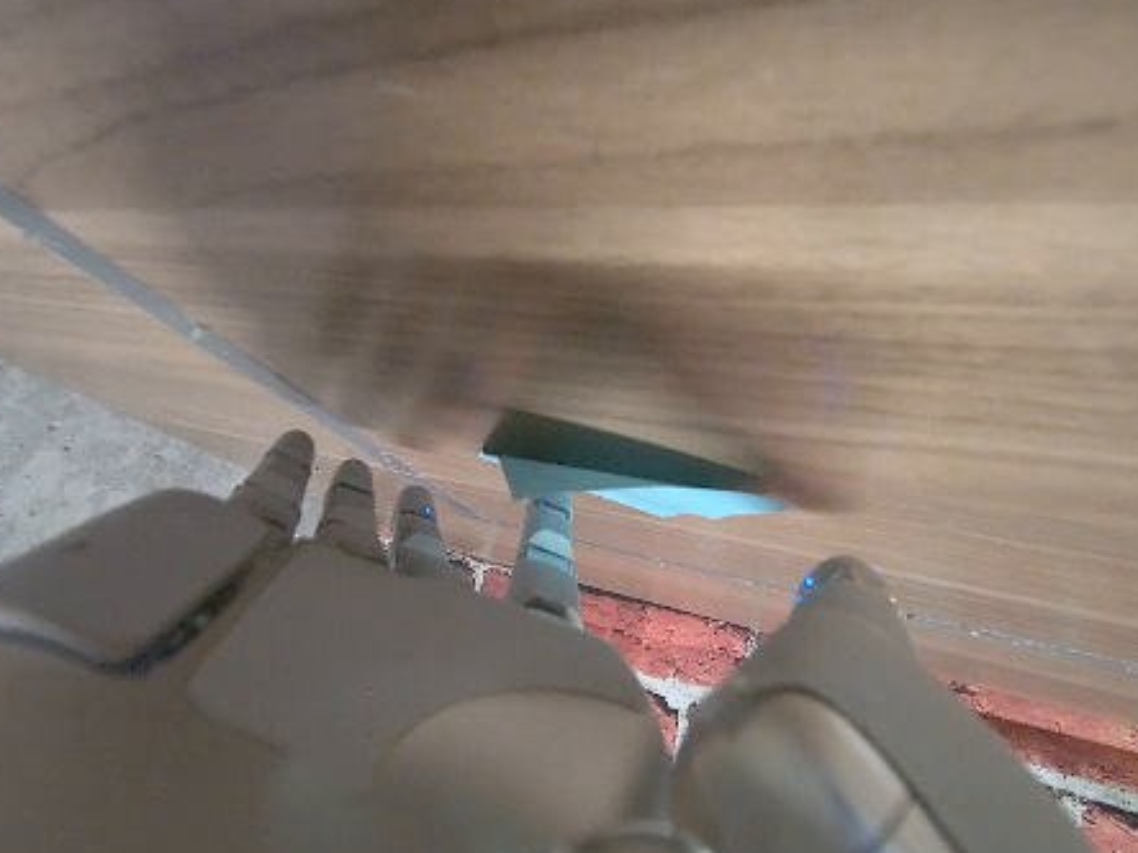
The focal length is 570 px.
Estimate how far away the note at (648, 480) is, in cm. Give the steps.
Physical size ≈ 9.5 cm
Endpoints: (481, 447), (784, 508)
Size in pixels = √((784 - 481)² + (508 - 447)²) = 309 px
Depth = focal length · physical size / size in pixels = 570 · 9.5 / 309 = 17.5 cm
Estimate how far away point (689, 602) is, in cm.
46.1
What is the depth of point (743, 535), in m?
0.210
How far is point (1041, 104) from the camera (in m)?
0.048
